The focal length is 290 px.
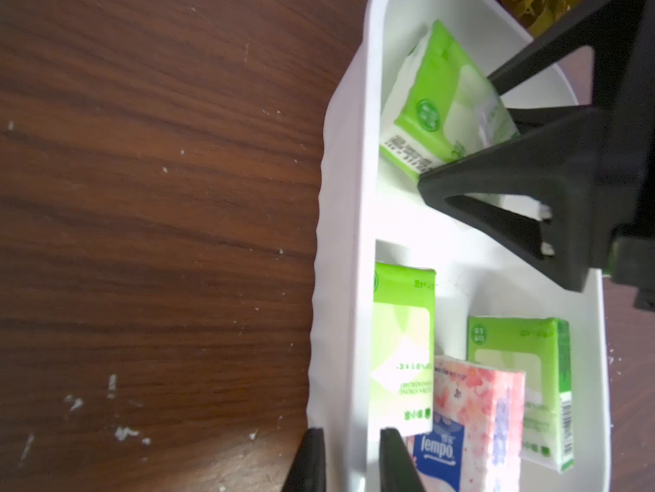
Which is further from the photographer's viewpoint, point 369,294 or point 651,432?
point 651,432

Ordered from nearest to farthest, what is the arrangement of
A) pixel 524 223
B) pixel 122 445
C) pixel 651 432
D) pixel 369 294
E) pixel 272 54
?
pixel 369 294 < pixel 122 445 < pixel 524 223 < pixel 272 54 < pixel 651 432

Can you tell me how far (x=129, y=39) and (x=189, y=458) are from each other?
0.505 feet

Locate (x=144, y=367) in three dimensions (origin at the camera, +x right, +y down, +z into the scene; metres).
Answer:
(-0.067, 0.042, 0.113)

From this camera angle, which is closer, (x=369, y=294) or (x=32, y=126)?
(x=369, y=294)

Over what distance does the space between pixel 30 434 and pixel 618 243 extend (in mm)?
193

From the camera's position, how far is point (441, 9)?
0.13m

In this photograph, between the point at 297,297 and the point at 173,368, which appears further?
the point at 297,297

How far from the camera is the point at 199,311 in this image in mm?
124

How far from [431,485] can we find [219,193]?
0.538 feet

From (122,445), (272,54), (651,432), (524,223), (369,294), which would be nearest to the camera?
(369,294)

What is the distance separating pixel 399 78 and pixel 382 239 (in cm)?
7.4

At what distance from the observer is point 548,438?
135mm

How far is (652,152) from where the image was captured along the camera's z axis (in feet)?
0.23

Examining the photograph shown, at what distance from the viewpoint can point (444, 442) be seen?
0.433 ft

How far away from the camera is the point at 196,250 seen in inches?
4.99

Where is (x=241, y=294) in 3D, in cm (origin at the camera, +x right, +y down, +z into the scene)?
(-3.7, 2.0, 13.1)

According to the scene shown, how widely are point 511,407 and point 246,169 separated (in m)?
0.16

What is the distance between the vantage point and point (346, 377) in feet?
0.28

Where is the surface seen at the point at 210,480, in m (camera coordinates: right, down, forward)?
(-0.046, 0.088, 0.116)

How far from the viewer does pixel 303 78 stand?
161 mm

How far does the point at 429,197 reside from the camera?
0.458 feet

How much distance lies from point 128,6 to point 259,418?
16.4 centimetres
